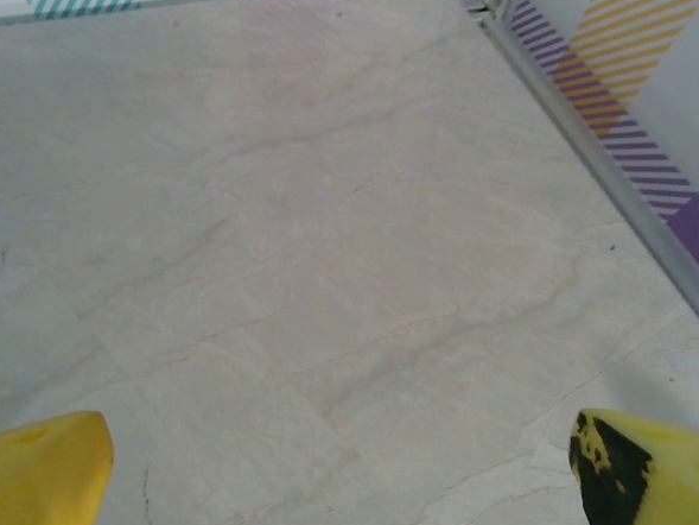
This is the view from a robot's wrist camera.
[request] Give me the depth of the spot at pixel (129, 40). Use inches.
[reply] Maybe 14.4 in.
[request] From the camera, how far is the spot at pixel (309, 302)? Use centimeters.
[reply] It's 25.1 cm away.
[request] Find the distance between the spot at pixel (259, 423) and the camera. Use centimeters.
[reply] Roughly 21.6 cm from the viewpoint.
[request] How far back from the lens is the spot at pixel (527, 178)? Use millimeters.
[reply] Estimated at 309 mm.
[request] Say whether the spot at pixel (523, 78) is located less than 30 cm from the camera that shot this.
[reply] no
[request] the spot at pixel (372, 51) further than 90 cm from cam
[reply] no
